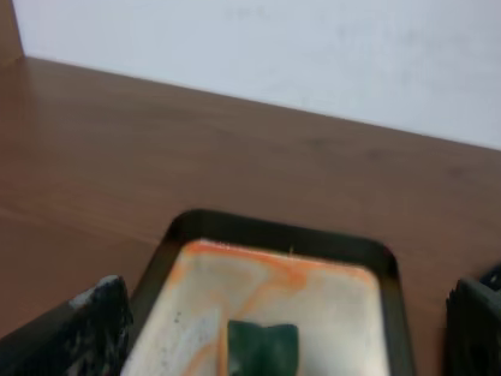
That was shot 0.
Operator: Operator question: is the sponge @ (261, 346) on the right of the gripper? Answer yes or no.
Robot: No.
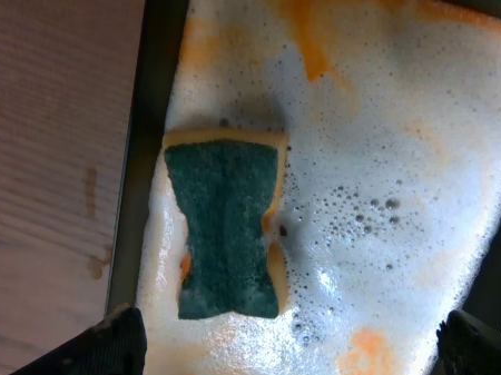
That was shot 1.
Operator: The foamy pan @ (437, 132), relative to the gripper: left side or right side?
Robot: Right.
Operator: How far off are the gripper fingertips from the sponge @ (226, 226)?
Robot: About 8.2 cm.
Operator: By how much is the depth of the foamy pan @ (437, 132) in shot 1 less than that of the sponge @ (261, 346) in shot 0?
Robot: 6.8 cm.
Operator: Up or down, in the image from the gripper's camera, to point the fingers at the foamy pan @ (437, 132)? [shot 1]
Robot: Up.
